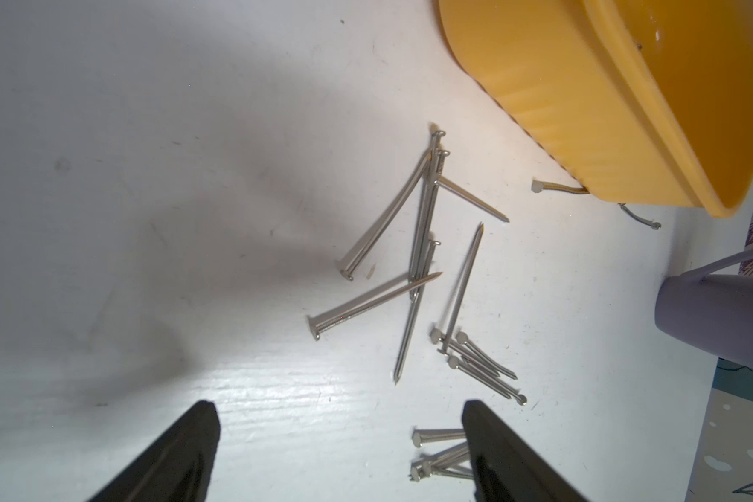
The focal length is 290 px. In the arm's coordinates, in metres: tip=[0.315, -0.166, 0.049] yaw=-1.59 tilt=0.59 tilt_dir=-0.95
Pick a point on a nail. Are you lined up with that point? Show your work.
Nail: at (330, 322)
Going straight down, the gripper lands at: (302, 361)
Offset right in the picture ~ 0.013 m
Offset up in the picture ~ 0.015 m
Picture right, in the arm's axes = (cos(yaw), sin(yaw)) = (cos(-1.59), sin(-1.59)) = (-0.019, -1.000)
Picture up, in the arm's axes = (-sin(yaw), cos(yaw)) = (1.000, -0.019)
Move = offset right * picture right + offset up * picture up = 0.013 * (-0.019, -1.000) + 0.015 * (1.000, -0.019) = (0.015, -0.013) m
New position = tip + move = (0.315, -0.166) + (0.015, -0.013) = (0.330, -0.179) m
Distance to move = sqrt(0.015**2 + (-0.013)**2) = 0.01985 m
Lined up (within 0.02 m)? 0.01985 < 0.02, so yes
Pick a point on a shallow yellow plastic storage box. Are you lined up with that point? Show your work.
Shallow yellow plastic storage box: at (626, 80)
Going straight down, the gripper lands at: (302, 361)
Offset right in the picture ~ 0.119 m
Offset up in the picture ~ 0.111 m
Picture right, in the arm's axes = (cos(yaw), sin(yaw)) = (cos(-1.59), sin(-1.59)) = (-0.019, -1.000)
Picture up, in the arm's axes = (-sin(yaw), cos(yaw)) = (1.000, -0.019)
Move = offset right * picture right + offset up * picture up = 0.119 * (-0.019, -1.000) + 0.111 * (1.000, -0.019) = (0.109, -0.121) m
New position = tip + move = (0.315, -0.166) + (0.109, -0.121) = (0.424, -0.287) m
Distance to move = sqrt(0.109**2 + (-0.121)**2) = 0.163 m
Lined up (within 0.02 m)? 0.163 >= 0.02, so no
